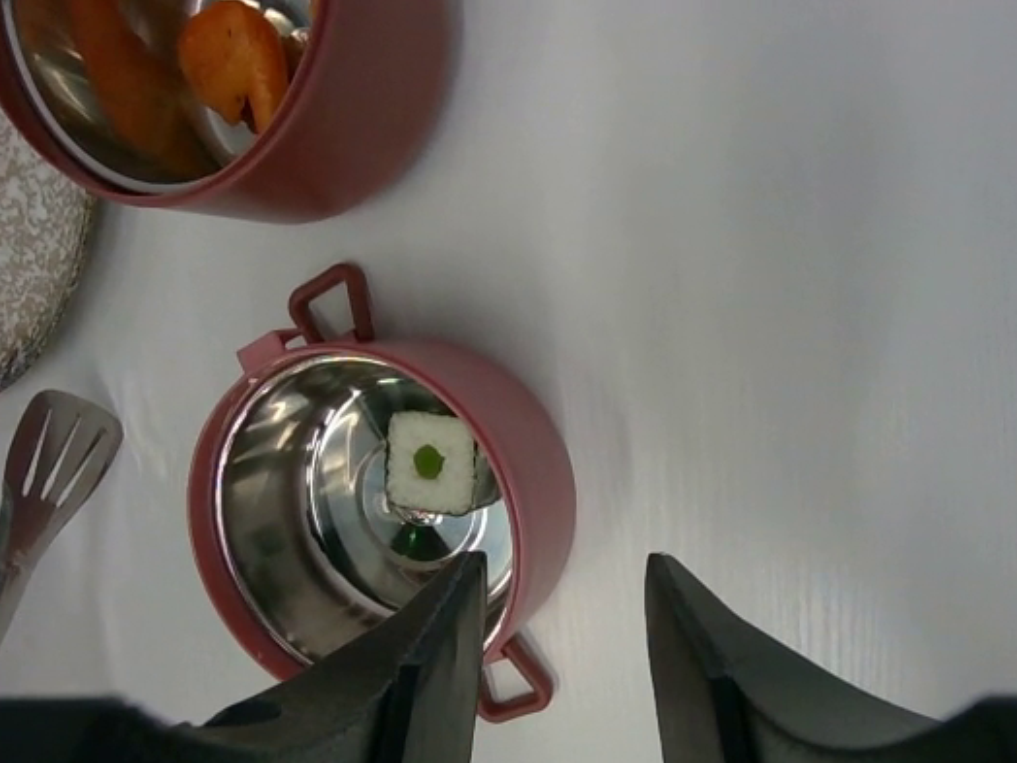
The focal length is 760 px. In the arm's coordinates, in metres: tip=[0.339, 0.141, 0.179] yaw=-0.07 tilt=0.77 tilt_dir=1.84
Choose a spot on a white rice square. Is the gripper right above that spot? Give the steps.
White rice square: at (445, 494)
Where the gripper would land: (696, 457)
Error right in the picture ≈ -0.098 m
Error up in the picture ≈ -0.015 m
Picture right, in the arm's axes = (cos(yaw), sin(yaw)) = (cos(-0.07), sin(-0.07)) = (0.998, -0.070)
Picture up, in the arm's axes = (-sin(yaw), cos(yaw)) = (0.070, 0.998)
Move = error right × picture right + error up × picture up = -0.098 × (0.998, -0.070) + (-0.015) × (0.070, 0.998) = (-0.099, -0.008) m
Target = tip + move = (0.339, 0.141) + (-0.099, -0.008) = (0.240, 0.133) m
Distance to move = √((-0.099)² + (-0.008)²) = 0.099 m
Lined up (within 0.02 m)? 0.099 ≥ 0.02, so no
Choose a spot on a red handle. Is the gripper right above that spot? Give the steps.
Red handle: at (497, 711)
Where the gripper would land: (696, 457)
Error right in the picture ≈ -0.091 m
Error up in the picture ≈ -0.123 m
Picture right, in the arm's axes = (cos(yaw), sin(yaw)) = (cos(-0.07), sin(-0.07)) = (0.998, -0.070)
Picture up, in the arm's axes = (-sin(yaw), cos(yaw)) = (0.070, 0.998)
Move = error right × picture right + error up × picture up = -0.091 × (0.998, -0.070) + (-0.123) × (0.070, 0.998) = (-0.099, -0.116) m
Target = tip + move = (0.339, 0.141) + (-0.099, -0.116) = (0.240, 0.025) m
Distance to move = √((-0.099)² + (-0.116)²) = 0.153 m
Lined up (within 0.02 m)? 0.153 ≥ 0.02, so no
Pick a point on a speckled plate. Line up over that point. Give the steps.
Speckled plate: at (14, 216)
Where the gripper would land: (696, 457)
Error right in the picture ≈ -0.343 m
Error up in the picture ≈ 0.112 m
Picture right, in the arm's axes = (cos(yaw), sin(yaw)) = (cos(-0.07), sin(-0.07)) = (0.998, -0.070)
Picture up, in the arm's axes = (-sin(yaw), cos(yaw)) = (0.070, 0.998)
Move = error right × picture right + error up × picture up = -0.343 × (0.998, -0.070) + 0.112 × (0.070, 0.998) = (-0.334, 0.136) m
Target = tip + move = (0.339, 0.141) + (-0.334, 0.136) = (0.005, 0.277) m
Distance to move = √((-0.334)² + 0.136²) = 0.361 m
Lined up to begin with (within 0.02 m)? 0.361 ≥ 0.02, so no
